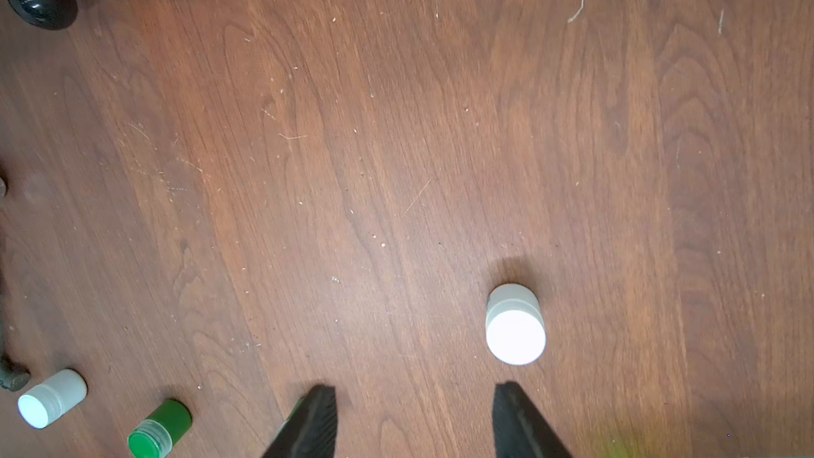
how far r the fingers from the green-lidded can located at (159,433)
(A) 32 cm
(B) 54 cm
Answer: (A)
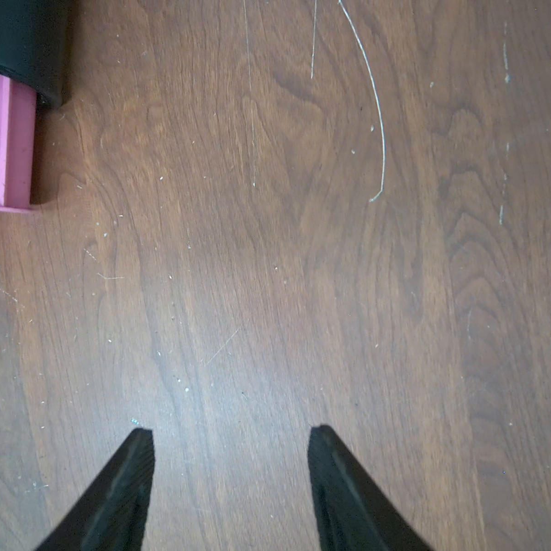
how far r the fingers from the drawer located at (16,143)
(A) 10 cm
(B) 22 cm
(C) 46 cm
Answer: (B)
